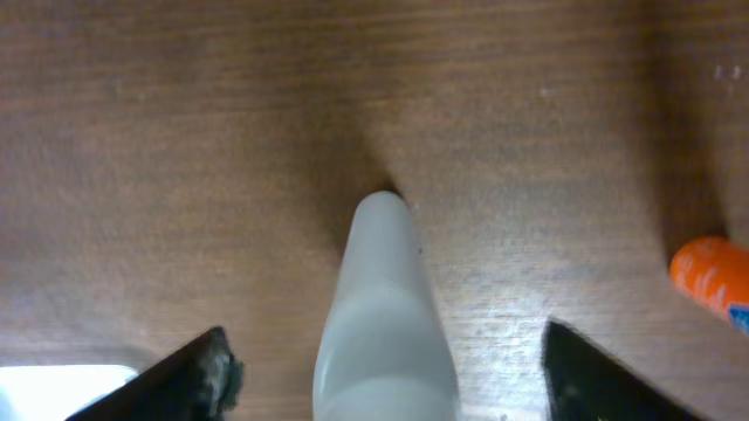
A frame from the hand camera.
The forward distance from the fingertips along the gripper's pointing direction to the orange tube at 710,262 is 6 centimeters.
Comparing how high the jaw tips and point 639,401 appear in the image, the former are higher.
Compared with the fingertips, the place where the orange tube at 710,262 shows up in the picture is higher.
